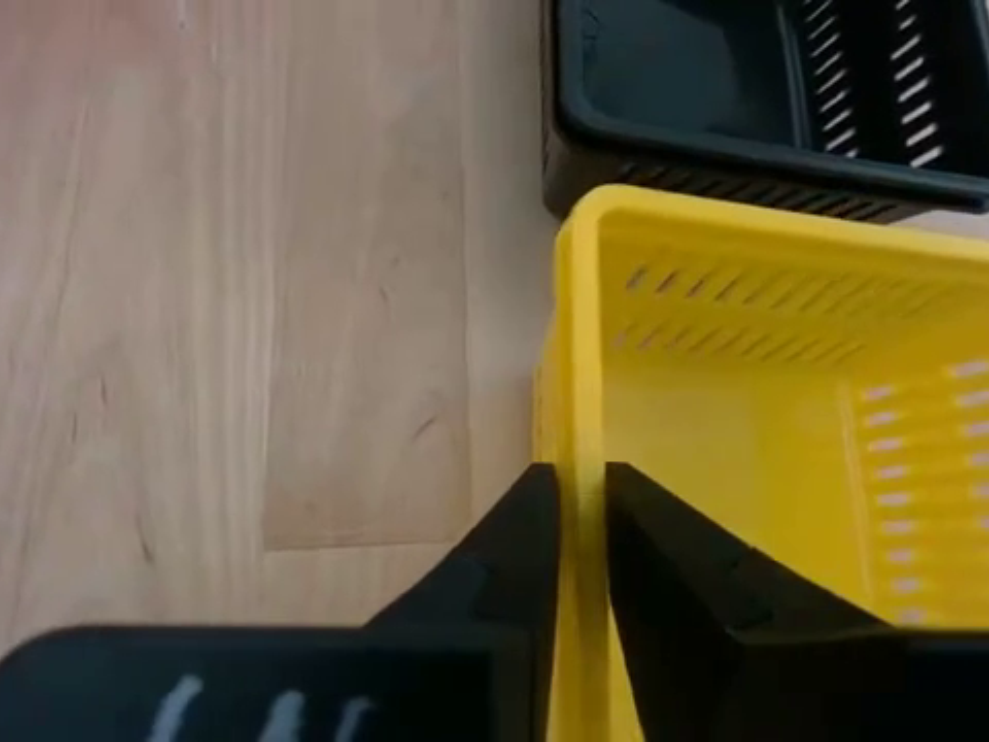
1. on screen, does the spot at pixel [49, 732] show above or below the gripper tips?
Below
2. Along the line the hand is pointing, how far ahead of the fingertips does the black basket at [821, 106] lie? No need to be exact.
13 centimeters
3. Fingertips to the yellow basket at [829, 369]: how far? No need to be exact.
10 centimeters
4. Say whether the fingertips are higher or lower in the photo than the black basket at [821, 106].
Lower
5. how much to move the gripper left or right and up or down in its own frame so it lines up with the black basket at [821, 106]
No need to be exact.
Right 9 centimeters; up 6 centimeters
